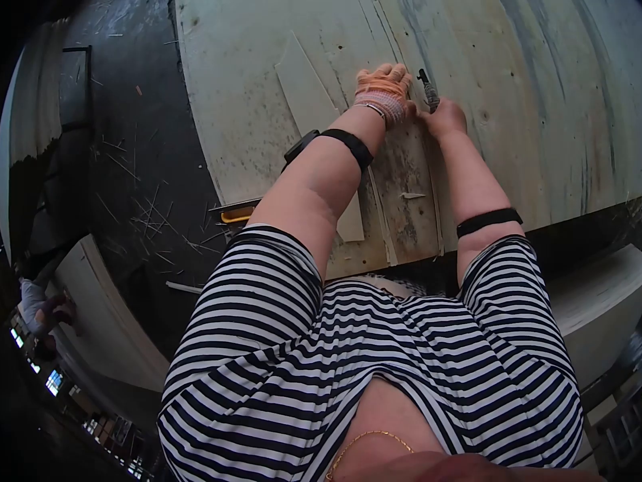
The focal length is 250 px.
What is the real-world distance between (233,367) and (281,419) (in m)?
0.047

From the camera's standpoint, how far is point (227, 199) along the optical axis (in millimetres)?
556

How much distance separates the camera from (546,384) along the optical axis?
0.107 metres

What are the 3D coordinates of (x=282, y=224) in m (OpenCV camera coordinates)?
(-0.038, -0.016, 0.239)

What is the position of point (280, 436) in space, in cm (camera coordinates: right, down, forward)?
(-3.0, 12.5, 12.2)

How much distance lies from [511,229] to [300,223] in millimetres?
250

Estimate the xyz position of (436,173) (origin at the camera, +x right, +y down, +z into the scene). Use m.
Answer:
(0.237, -0.143, 0.463)

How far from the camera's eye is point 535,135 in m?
0.371

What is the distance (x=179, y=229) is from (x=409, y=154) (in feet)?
4.833

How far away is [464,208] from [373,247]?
0.274m

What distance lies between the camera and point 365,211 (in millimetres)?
515

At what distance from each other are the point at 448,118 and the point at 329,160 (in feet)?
0.780

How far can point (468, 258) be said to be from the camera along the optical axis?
0.281m

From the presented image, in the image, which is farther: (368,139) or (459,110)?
(459,110)

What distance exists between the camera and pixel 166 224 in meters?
1.423

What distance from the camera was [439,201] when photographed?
490mm

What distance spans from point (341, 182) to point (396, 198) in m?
0.250

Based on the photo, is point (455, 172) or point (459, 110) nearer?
point (455, 172)

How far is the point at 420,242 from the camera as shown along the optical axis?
51.7 cm

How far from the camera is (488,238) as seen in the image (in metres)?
0.251
